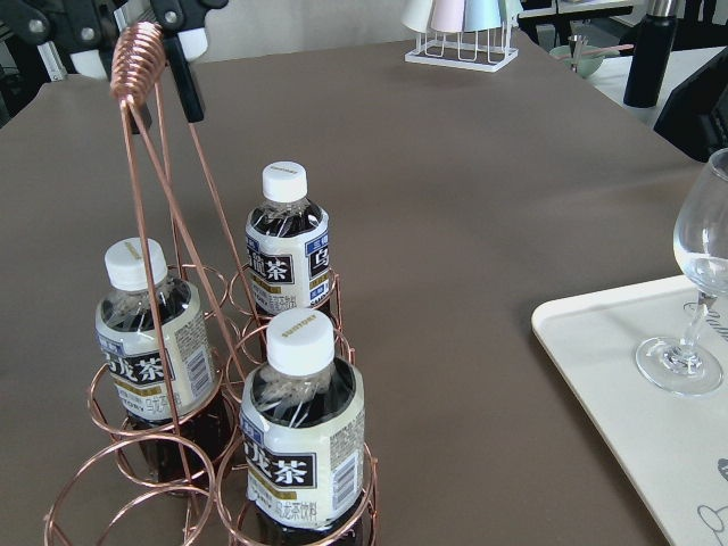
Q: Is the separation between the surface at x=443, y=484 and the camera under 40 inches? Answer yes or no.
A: Yes.
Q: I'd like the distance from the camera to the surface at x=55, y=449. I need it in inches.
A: Roughly 17.7 inches.
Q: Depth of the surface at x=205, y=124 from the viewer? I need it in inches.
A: Roughly 40.2 inches.
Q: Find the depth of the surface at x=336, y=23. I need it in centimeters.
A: Roughly 189.1 centimeters.
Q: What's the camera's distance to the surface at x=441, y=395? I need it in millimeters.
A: Roughly 469 millimeters.
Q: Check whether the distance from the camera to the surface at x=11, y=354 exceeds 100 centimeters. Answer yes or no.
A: No.
